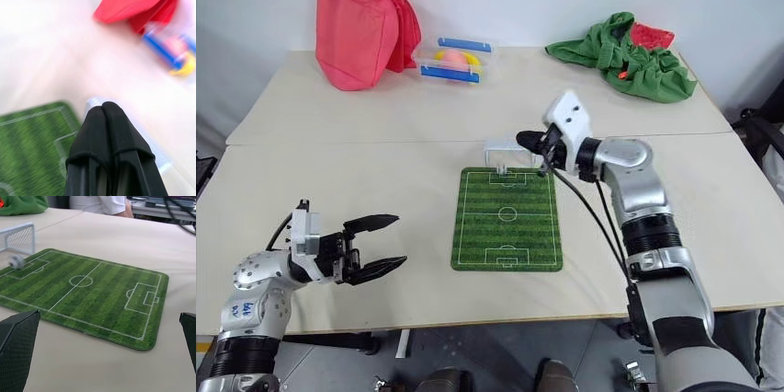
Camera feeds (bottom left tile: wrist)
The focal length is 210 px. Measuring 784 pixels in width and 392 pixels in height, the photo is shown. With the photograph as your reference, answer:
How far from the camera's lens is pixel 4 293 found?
0.831 ft

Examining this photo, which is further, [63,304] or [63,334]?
[63,304]

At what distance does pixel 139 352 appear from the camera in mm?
183

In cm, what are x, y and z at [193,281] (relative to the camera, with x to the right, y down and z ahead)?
(15.1, -1.9, 33.2)

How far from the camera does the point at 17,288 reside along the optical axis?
0.266m

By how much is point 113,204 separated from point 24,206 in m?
0.697

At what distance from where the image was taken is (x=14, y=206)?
0.677 meters

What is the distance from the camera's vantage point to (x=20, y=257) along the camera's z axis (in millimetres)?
322

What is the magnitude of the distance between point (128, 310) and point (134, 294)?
42mm

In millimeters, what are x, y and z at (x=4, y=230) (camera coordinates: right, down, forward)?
(-133, -90, 298)

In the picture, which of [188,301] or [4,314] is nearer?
[4,314]

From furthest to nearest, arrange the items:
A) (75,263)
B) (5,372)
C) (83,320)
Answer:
(75,263), (83,320), (5,372)

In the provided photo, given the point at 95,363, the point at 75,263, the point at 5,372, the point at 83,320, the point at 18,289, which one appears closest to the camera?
the point at 5,372

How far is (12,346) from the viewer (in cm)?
6.9

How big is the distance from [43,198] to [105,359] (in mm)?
755

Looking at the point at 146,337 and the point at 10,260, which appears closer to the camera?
the point at 146,337

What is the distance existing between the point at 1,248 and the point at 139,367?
343 mm

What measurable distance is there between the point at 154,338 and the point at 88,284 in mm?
126

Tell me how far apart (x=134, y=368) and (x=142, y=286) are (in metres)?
0.155

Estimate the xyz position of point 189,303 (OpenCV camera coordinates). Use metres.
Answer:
(0.119, 0.012, 0.270)

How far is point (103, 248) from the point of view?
44.7cm

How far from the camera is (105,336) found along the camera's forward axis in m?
0.197

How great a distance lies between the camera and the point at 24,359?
3.11 inches
